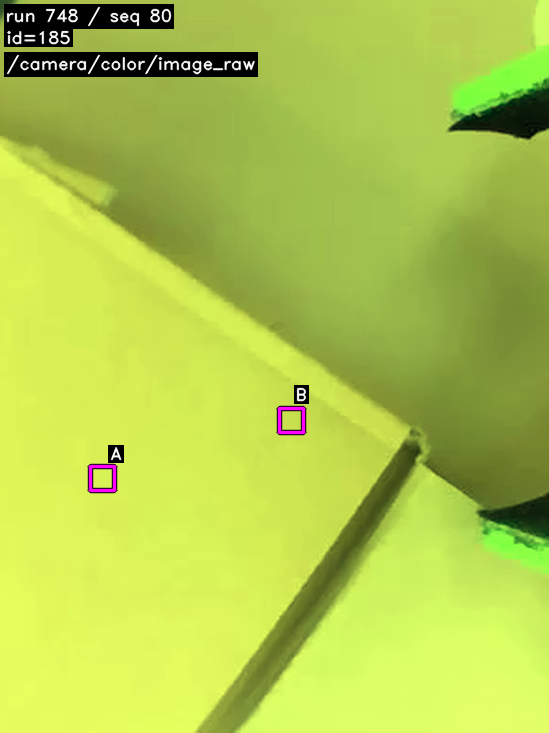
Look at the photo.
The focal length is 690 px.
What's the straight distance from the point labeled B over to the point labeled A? 1.7 inches
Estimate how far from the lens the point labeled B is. 5.4 inches
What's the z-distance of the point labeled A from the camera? 5.7 inches
